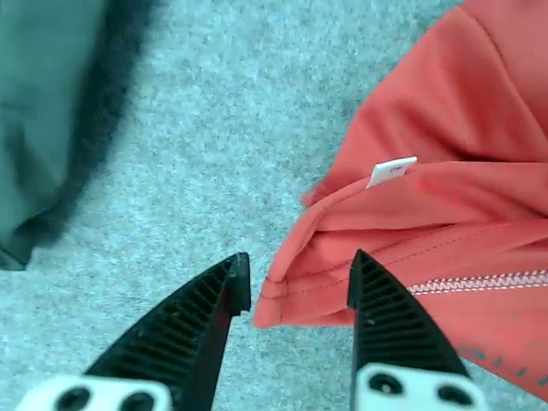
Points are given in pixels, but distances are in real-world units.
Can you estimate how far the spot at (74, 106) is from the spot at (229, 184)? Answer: 70 mm
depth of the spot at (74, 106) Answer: 158 mm
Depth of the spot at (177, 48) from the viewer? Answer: 149 mm
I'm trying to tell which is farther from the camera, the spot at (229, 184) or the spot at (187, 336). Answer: the spot at (229, 184)
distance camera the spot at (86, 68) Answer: 153 mm
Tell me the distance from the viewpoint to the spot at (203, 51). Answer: 148 mm
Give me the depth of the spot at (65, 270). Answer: 187 mm
